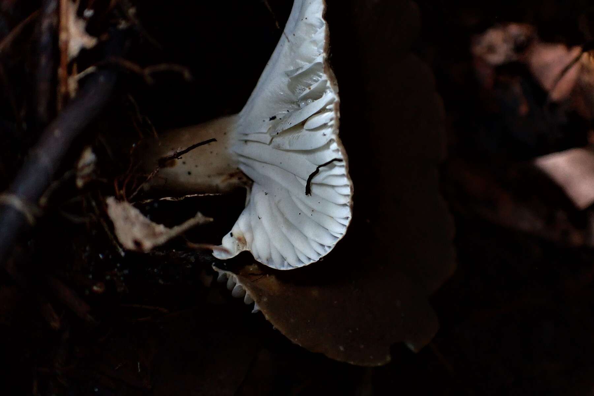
### Camera-to-mushroom cap @ (386, 189) range, in cm? Just the number.
11

### Can you tell how far the mushroom stem is from the camera, in cm? Just the number.
10

### what is distance of the white mushroom @ (277, 147) to the camera
Use cm. Just the number.
9

### Please tell me the depth of the thin dark twig @ (49, 12) as seen from the camera. Use cm. Just the number.
9

